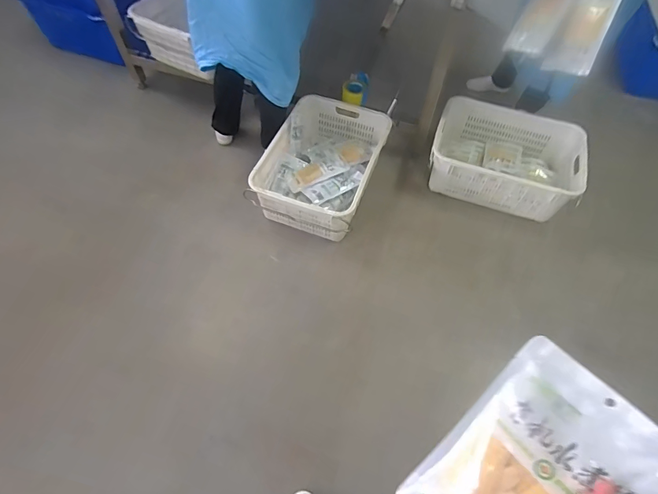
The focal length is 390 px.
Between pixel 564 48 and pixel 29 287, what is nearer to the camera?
pixel 564 48

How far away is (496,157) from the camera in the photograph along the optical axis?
1.805 metres

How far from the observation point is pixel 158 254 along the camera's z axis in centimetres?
156.7

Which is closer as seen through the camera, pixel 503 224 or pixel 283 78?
pixel 283 78

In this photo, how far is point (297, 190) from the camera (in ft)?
5.104

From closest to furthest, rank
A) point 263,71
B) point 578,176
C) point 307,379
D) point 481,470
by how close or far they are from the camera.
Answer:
point 481,470 → point 307,379 → point 263,71 → point 578,176

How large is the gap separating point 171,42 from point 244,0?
0.649 metres

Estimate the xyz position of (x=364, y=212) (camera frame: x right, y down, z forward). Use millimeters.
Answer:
(157, -155, 1722)

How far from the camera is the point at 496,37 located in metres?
2.112

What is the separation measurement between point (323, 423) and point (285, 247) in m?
0.679

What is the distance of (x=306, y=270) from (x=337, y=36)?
1467mm

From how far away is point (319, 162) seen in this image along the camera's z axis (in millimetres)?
1649

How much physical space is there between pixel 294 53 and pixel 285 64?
0.160 feet

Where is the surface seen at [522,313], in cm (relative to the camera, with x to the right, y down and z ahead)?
(78.0, 26.9, 157.0)

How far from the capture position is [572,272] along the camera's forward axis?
5.225ft

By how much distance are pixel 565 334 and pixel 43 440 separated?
194.0 centimetres

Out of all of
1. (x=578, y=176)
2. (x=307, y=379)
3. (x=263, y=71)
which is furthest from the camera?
(x=578, y=176)

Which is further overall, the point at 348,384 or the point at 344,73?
the point at 344,73

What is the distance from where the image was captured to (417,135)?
1.762 m

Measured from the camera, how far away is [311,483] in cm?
116.4

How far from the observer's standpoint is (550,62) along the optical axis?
53.47 inches

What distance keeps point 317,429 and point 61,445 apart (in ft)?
2.929

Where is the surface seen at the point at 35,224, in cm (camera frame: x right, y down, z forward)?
(-123.2, -9.6, 163.5)
